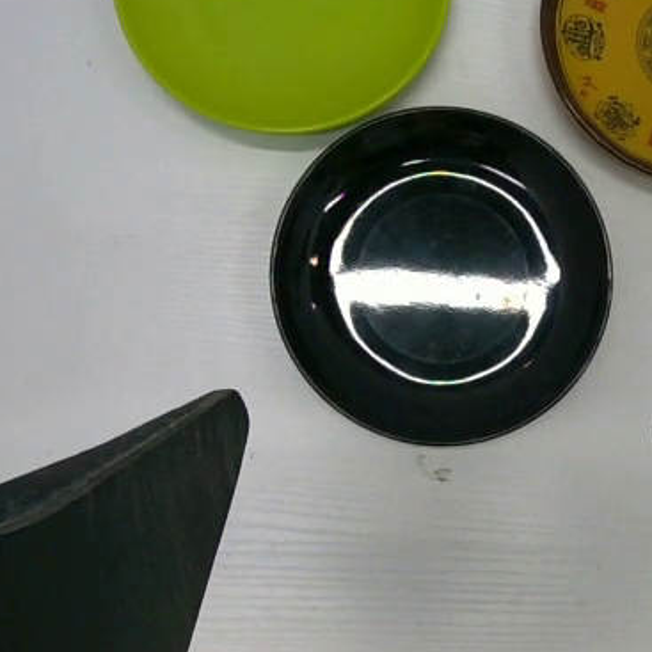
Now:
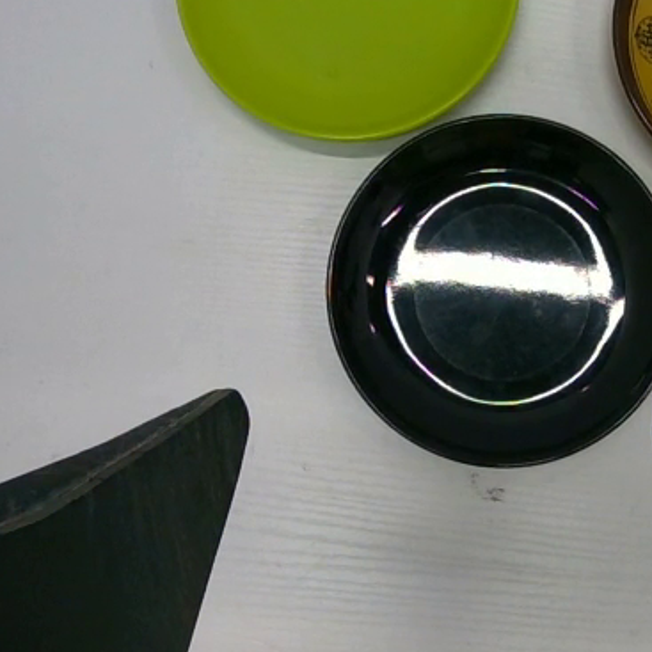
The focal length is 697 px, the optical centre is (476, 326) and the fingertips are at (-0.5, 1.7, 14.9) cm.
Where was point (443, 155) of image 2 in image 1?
[381, 145]
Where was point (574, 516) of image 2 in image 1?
[519, 492]
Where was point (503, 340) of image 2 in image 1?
[445, 323]
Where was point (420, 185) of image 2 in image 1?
[359, 175]
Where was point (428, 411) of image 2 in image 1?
[374, 395]
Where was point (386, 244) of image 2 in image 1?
[327, 233]
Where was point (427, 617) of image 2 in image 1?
[378, 599]
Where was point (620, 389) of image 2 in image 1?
[559, 366]
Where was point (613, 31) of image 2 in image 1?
[541, 28]
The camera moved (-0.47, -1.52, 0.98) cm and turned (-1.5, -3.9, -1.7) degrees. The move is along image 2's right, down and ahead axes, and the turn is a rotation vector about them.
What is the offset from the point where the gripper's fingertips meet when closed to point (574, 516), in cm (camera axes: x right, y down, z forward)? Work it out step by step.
Match in image 1: (519, 492)
Lens distortion: small
With the camera's turn undone = (519, 492) rotated by (1.5, 3.9, 1.7) degrees = (562, 476)
Disparity in y = 476 - 516 = -40 px
Pixels from centre = 476 - 326 = 150 px
Depth = (focal length * move down - pixels from centre * move ahead) / disparity = (697 * (-1.52) - 150 * 0.98) / (-40) = (-1059.44 - 147) / (-40) = -1206.44 / (-40) = 30.2 cm
Right of the camera = (x - centre x) * depth / focal length = (574 - 476) * 30.2 / 697 = 4.2 cm
Down from the camera = (y - centre y) * depth / focal length = (516 - 326) * 30.2 / 697 = 8.2 cm
From the fingertips = (right, down, depth) - fingertips = (4.2, 8.2, 30.2) - (-0.5, 1.7, 14.9) = (4.7, 6.5, 15.3) cm
Between the fingers? no
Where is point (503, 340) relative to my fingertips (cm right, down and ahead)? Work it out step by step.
Match in image 1: (445, 323)
Lens distortion: small
With the camera's turn undone = (445, 323) rotated by (1.5, 3.9, 1.7) degrees = (493, 305)
Disparity in y = 305 - 340 = -35 px
Pixels from centre = 305 - 326 = -21 px
Depth = (focal length * move down - pixels from centre * move ahead) / disparity = (697 * (-1.52) - (-21) * 0.98) / (-35) = (-1059.44 - (-20.58)) / (-35) = -1038.86 / (-35) = 29.7 cm
Right of the camera = (x - centre x) * depth / focal length = (503 - 476) * 29.7 / 697 = 1.2 cm
Down from the camera = (y - centre y) * depth / focal length = (340 - 326) * 29.7 / 697 = 0.6 cm
From the fingertips = (right, down, depth) - fingertips = (1.2, 0.6, 29.7) - (-0.5, 1.7, 14.9) = (1.7, -1.1, 14.8) cm
Between the fingers? no
